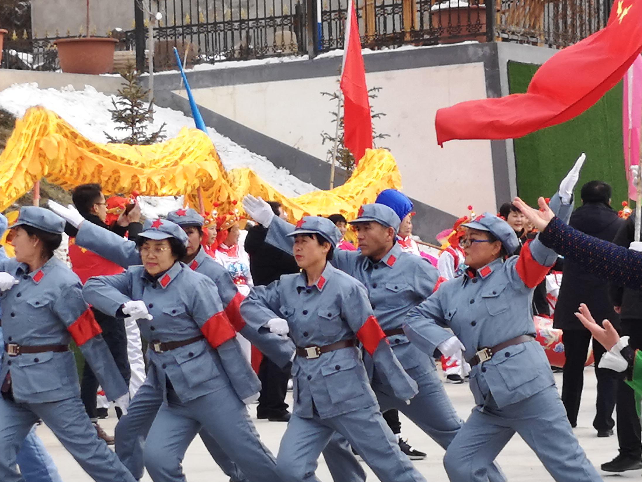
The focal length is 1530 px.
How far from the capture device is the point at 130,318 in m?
7.41

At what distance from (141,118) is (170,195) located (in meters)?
5.83

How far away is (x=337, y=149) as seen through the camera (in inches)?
762

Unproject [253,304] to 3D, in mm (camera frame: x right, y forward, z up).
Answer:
(-331, 7456, -311)

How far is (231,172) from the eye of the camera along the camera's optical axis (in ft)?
46.2

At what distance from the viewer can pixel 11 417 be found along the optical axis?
753 cm

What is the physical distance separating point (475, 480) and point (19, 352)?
2.35 metres

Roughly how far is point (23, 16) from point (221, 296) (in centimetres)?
2552

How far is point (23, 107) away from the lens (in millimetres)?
19912

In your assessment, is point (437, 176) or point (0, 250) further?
point (437, 176)

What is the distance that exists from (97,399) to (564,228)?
294 inches

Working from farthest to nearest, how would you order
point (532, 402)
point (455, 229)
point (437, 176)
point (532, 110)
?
point (437, 176), point (455, 229), point (532, 110), point (532, 402)

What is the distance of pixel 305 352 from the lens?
24.2ft

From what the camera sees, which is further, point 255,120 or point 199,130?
point 255,120

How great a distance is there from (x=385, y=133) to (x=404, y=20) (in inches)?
64.0

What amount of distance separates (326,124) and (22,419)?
1446 cm

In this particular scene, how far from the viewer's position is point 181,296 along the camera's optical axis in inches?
294

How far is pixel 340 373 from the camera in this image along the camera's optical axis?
7.23 meters

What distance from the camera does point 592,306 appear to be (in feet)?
33.6

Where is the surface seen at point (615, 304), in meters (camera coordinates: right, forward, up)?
(1.76, 9.16, -0.38)

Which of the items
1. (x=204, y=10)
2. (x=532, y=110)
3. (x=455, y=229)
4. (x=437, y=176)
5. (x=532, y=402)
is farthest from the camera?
(x=204, y=10)

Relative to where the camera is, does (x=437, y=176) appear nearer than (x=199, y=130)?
No

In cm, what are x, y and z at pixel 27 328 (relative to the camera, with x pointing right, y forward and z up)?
(-147, 759, -44)
